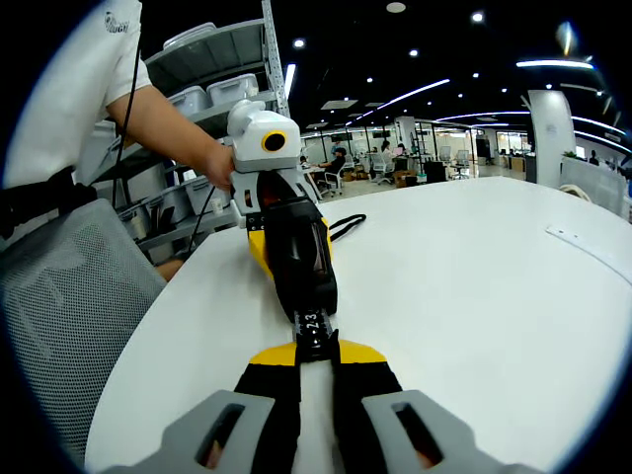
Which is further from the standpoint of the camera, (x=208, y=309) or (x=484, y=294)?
(x=208, y=309)

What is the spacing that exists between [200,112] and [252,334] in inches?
40.55

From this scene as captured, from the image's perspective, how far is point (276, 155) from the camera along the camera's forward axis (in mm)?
209

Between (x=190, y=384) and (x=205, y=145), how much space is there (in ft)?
0.99

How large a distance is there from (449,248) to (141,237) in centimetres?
152.9

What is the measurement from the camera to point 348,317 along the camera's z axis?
5.88 inches

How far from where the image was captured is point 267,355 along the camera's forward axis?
90 millimetres

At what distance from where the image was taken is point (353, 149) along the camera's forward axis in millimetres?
5241

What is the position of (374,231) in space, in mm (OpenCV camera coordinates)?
(82, -19, 300)

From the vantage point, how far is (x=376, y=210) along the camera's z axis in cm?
39.7

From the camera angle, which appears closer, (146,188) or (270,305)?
(270,305)

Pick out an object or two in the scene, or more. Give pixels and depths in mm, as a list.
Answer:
- case [300, 255]: 137 mm

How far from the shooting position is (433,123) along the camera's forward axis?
4.63m

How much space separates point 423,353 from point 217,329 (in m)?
0.16

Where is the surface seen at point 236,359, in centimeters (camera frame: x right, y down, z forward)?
(-5.8, 8.1, 12.3)

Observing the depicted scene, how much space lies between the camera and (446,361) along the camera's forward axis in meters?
0.09

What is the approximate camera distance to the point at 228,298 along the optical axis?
0.660 feet

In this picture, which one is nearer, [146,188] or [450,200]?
[450,200]
